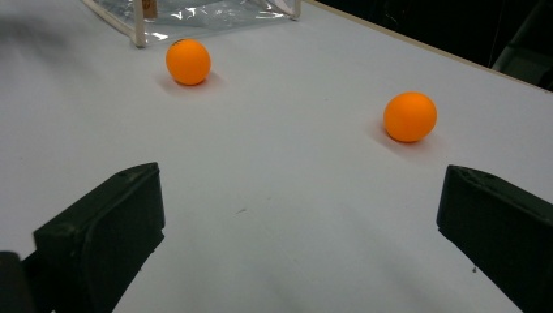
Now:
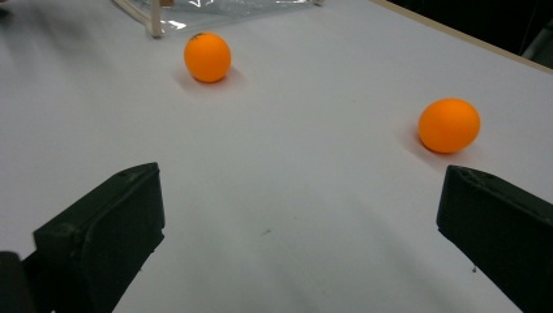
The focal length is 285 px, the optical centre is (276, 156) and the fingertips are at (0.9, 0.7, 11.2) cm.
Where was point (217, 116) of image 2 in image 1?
[197, 114]
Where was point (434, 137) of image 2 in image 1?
[399, 128]
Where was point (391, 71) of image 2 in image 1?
[361, 74]
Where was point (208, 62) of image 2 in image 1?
[189, 66]
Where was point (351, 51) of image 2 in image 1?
[324, 58]
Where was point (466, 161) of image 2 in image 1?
[428, 148]
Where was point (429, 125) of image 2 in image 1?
[393, 118]
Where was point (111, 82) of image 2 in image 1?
[95, 86]
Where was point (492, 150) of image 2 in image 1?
[448, 137]
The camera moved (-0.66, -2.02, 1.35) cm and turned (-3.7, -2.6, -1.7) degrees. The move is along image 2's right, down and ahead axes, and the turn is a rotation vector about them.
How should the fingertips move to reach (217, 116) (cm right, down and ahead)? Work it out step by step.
Match in image 1: (197, 114)
Lens distortion: small
Corrected for the turn = (197, 114) rotated by (3.7, 2.6, 1.7) degrees = (211, 93)
Shift in y = 93 - 116 = -23 px
Pixels from centre = 93 - 156 = -63 px
Depth = (focal length × move down - pixels from centre × move ahead) / shift = (285 × (-2.02) - (-63) × 1.35) / (-23) = (-575.7 - (-85.05)) / (-23) = -490.65 / (-23) = 21.3 cm
Right of the camera = (x - centre x) × depth / focal length = (217 - 276) × 21.3 / 285 = -4.4 cm
Down from the camera = (y - centre y) × depth / focal length = (116 - 156) × 21.3 / 285 = -3.0 cm
From the fingertips = (right, down, depth) - fingertips = (-4.4, -3.0, 21.3) - (0.9, 0.7, 11.2) = (-5.3, -3.7, 10.1) cm
Would closing now pinch that exact spot? no
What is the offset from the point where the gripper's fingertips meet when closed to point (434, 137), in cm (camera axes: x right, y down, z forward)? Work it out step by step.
Match in image 1: (399, 128)
Lens distortion: small
Corrected for the turn = (399, 128) rotated by (3.7, 2.6, 1.7) degrees = (417, 112)
Shift in y = 112 - 137 = -25 px
Pixels from centre = 112 - 156 = -44 px
Depth = (focal length × move down - pixels from centre × move ahead) / shift = (285 × (-2.02) - (-44) × 1.35) / (-25) = (-575.7 - (-59.4)) / (-25) = -516.3 / (-25) = 20.7 cm
Right of the camera ≈ 11.7 cm
Down from the camera ≈ -1.4 cm
From the fingertips = (right, down, depth) - fingertips = (11.7, -1.4, 20.7) - (0.9, 0.7, 11.2) = (10.8, -2.1, 9.5) cm
Would closing now pinch that exact spot? no
